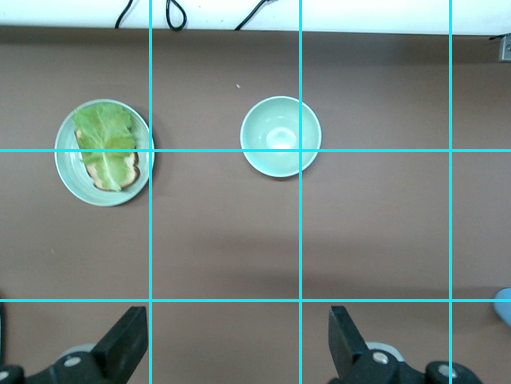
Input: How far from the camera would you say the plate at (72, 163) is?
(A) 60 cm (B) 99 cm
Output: (A)
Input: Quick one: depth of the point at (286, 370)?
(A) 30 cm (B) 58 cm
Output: (B)
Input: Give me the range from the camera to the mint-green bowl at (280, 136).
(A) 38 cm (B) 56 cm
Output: (B)
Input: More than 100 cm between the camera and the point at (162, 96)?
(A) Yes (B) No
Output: (B)
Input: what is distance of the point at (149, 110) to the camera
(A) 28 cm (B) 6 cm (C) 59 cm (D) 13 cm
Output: (C)
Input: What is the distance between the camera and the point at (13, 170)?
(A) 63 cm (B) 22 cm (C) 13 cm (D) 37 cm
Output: (A)
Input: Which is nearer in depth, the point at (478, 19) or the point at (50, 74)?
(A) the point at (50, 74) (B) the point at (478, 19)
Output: (B)
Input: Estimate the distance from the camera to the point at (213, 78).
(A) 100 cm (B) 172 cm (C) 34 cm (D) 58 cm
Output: (D)
